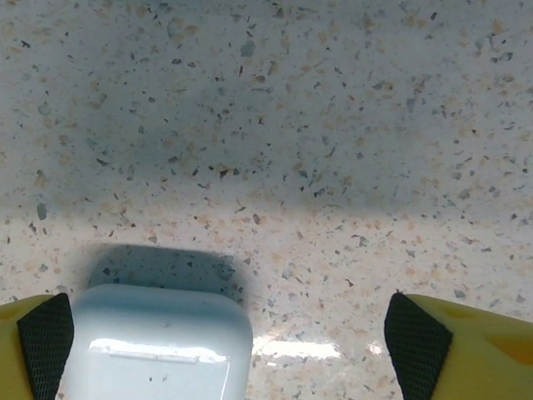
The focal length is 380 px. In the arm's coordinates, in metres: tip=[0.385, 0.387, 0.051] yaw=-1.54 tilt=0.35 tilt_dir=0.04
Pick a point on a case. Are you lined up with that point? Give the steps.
Case: pixel (157, 344)
Spot straight below the gripper: (227, 263)
Error right in the picture ≈ -0.021 m
Error up in the picture ≈ -0.018 m
Picture right, in the arm's axes = (cos(yaw), sin(yaw)) = (cos(-1.54), sin(-1.54)) = (0.031, -1.000)
Picture up, in the arm's axes = (-sin(yaw), cos(yaw)) = (1.000, 0.031)
Move = error right × picture right + error up × picture up = -0.021 × (0.031, -1.000) + (-0.018) × (1.000, 0.031) = (-0.019, 0.020) m
New position = tip + move = (0.385, 0.387) + (-0.019, 0.020) = (0.366, 0.407) m
Distance to move = √((-0.019)² + 0.020²) = 0.028 m
Lined up (within 0.02 m)? 0.028 ≥ 0.02, so no
